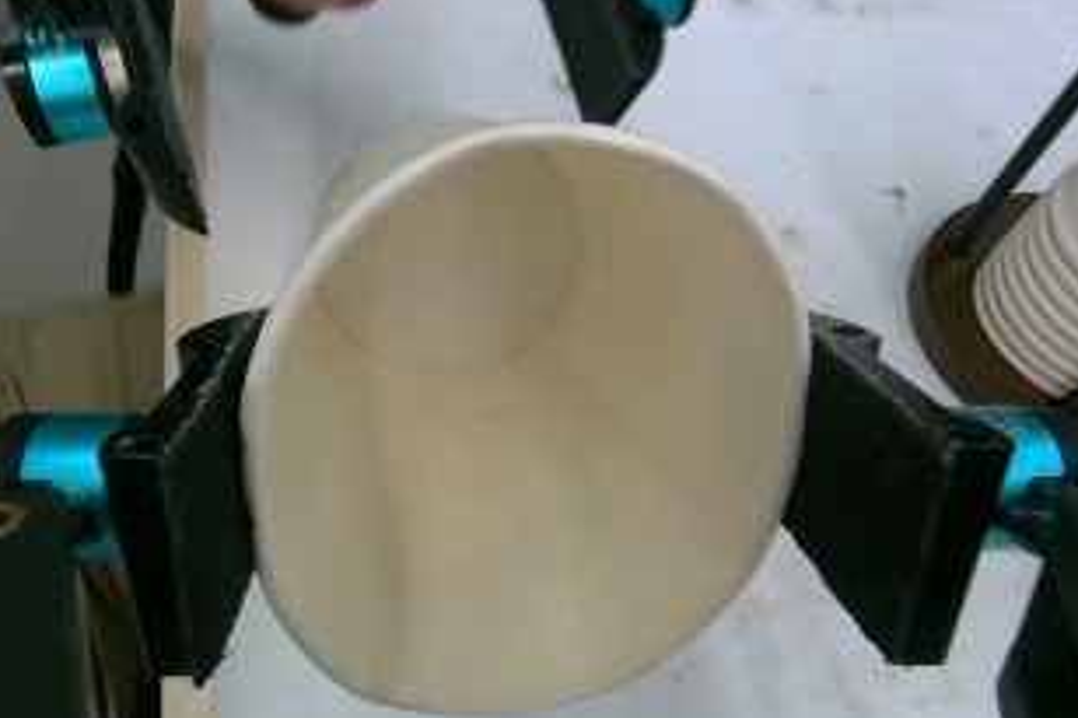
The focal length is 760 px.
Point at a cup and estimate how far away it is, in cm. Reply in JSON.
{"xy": [519, 492], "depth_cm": 12.5}
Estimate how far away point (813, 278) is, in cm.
26.8
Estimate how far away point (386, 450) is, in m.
0.129
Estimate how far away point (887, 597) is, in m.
0.081
